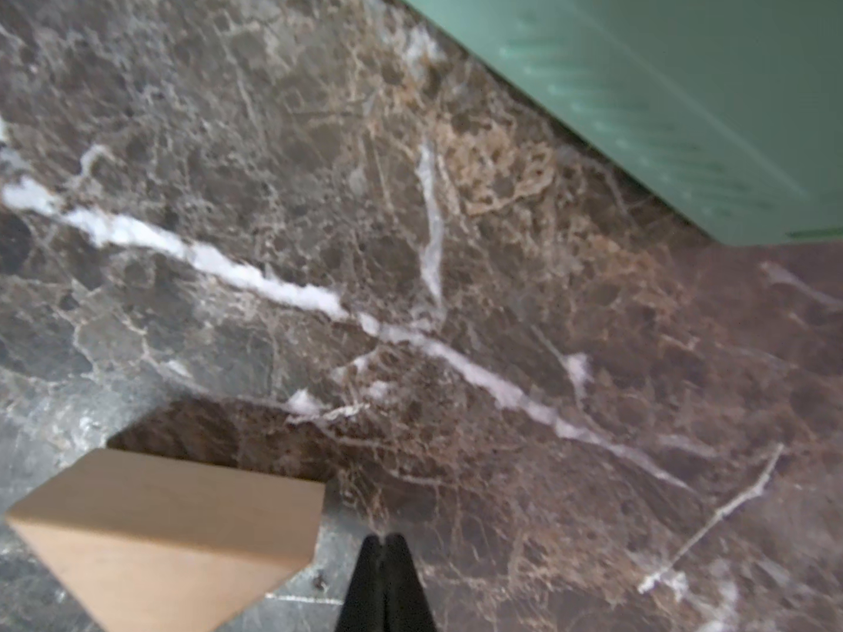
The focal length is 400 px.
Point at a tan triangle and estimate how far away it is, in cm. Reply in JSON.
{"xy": [168, 542], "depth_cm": 7.5}
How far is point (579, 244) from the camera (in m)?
0.100
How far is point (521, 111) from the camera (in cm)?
9.4
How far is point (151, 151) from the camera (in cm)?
9.2
